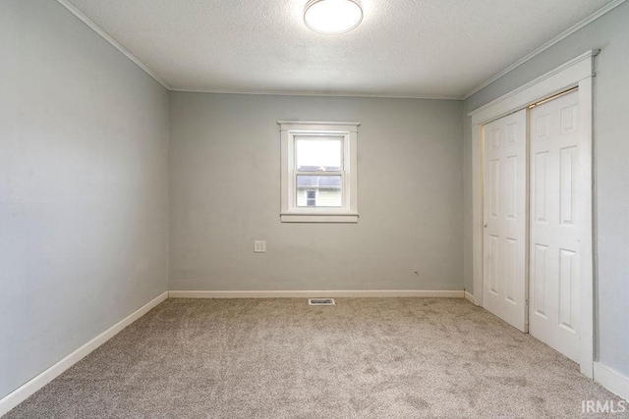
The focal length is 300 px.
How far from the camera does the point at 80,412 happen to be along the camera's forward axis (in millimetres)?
1625

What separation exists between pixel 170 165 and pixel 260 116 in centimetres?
121

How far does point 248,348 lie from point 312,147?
2.35m

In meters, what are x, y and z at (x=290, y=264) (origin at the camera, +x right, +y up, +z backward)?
(-0.29, -0.66, -3.62)

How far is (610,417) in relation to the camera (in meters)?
1.62

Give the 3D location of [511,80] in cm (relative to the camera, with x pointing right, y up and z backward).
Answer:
(184, 120, -280)

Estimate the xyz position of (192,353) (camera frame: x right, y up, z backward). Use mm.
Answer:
(-924, -1091, -2264)

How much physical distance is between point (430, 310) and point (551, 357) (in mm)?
1101

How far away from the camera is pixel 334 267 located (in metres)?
3.64

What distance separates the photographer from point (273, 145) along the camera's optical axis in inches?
141

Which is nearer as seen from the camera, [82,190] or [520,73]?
[82,190]

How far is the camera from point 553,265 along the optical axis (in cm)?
239

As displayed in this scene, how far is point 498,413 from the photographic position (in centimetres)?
162

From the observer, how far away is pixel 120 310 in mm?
2623

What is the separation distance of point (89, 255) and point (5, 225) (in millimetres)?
678

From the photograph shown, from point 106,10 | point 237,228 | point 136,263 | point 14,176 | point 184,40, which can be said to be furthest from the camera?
point 237,228

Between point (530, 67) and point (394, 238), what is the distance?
2108mm

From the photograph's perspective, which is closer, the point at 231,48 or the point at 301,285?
the point at 231,48

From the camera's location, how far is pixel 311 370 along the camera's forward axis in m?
2.05

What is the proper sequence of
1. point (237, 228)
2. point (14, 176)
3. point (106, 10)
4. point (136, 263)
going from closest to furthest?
point (14, 176) → point (106, 10) → point (136, 263) → point (237, 228)

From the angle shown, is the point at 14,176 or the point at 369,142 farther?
the point at 369,142

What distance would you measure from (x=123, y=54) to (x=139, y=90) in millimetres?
345

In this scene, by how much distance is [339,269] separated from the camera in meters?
3.64
